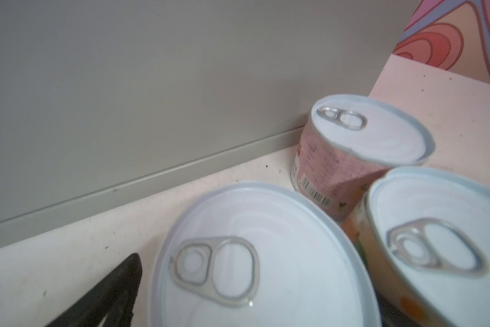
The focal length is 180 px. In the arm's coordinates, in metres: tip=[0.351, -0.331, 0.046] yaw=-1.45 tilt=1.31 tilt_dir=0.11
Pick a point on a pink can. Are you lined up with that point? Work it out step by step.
Pink can: at (360, 138)
Where the gripper would land if lowered straight down: (229, 266)
Error right in the picture ≈ 0.084 m
Error up in the picture ≈ 0.060 m
Picture right, in the arm's axes = (cos(yaw), sin(yaw)) = (cos(-1.45), sin(-1.45)) = (0.121, -0.993)
Picture up, in the arm's axes = (-sin(yaw), cos(yaw)) = (0.993, 0.121)
Move = error right × picture right + error up × picture up = 0.084 × (0.121, -0.993) + 0.060 × (0.993, 0.121) = (0.070, -0.076) m
Target = tip + move = (0.351, -0.331) + (0.070, -0.076) = (0.421, -0.407) m
Distance to move = √(0.070² + (-0.076)²) = 0.103 m
Lined up (within 0.02 m)? 0.103 ≥ 0.02, so no
